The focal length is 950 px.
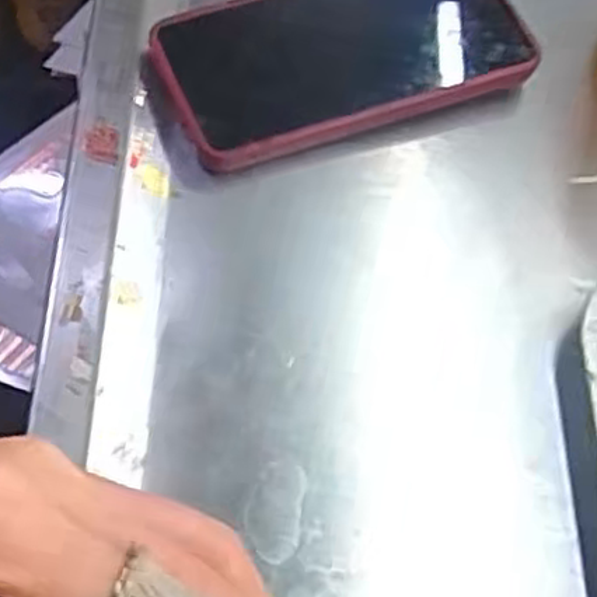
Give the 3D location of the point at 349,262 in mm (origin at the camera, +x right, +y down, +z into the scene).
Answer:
(20, -15, 395)

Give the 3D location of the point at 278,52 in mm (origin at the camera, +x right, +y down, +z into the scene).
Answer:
(-10, -112, 430)

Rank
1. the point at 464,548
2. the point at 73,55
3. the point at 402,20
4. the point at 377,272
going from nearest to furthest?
the point at 464,548 → the point at 377,272 → the point at 402,20 → the point at 73,55

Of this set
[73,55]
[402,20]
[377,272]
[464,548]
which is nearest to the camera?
[464,548]

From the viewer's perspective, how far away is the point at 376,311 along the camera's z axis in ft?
1.268

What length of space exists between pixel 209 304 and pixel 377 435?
0.082 meters

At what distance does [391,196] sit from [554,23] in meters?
0.155

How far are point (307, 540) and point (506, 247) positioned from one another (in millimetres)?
153

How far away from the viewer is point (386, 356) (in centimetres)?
37.7

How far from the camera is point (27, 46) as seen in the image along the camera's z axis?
114.9 centimetres

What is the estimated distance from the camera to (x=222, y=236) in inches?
15.62

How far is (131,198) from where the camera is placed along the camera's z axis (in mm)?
394

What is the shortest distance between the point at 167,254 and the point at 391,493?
0.129m

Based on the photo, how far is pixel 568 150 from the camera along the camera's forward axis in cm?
44.5

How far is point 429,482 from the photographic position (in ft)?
1.164

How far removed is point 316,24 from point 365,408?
18.5 cm

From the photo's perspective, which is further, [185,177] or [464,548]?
[185,177]

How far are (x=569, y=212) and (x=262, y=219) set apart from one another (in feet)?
0.440

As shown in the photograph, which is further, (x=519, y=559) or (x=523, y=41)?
(x=523, y=41)

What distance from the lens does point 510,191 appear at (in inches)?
16.55

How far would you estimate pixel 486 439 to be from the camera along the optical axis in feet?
1.199

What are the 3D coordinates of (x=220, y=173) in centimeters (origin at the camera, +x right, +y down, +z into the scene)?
(-3.4, -5.4, 40.8)
